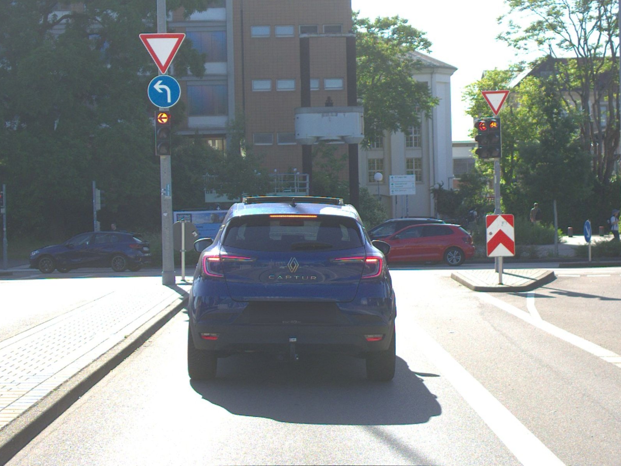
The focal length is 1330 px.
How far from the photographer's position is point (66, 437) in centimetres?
880

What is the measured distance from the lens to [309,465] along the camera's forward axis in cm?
794

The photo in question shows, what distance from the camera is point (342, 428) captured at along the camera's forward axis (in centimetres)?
925

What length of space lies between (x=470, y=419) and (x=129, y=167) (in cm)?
5763

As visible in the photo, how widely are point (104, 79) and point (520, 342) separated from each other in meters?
49.7

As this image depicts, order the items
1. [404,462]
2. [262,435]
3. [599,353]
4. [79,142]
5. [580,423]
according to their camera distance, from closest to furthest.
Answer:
1. [404,462]
2. [262,435]
3. [580,423]
4. [599,353]
5. [79,142]

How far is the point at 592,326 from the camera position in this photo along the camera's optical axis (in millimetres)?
17447

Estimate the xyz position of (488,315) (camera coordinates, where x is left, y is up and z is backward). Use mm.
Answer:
(-2532, -1167, -18894)

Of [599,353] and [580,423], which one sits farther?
[599,353]

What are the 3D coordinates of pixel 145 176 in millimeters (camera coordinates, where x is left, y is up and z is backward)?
(7856, 2689, -63456)

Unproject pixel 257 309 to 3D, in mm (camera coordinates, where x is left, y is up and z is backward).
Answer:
(434, -618, -10813)

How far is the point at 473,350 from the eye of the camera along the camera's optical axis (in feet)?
47.2

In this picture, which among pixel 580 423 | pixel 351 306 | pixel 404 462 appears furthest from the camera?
pixel 351 306

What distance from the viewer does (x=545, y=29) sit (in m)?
79.7

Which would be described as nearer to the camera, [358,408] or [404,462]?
[404,462]

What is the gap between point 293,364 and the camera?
10.8 meters

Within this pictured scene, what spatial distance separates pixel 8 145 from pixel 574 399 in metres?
52.5

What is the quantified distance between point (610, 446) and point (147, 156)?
55.5 metres

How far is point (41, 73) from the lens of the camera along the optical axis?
199 ft

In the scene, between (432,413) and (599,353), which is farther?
(599,353)

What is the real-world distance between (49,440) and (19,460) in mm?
787

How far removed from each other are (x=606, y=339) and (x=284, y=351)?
6.14m

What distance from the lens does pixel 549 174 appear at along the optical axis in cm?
4951
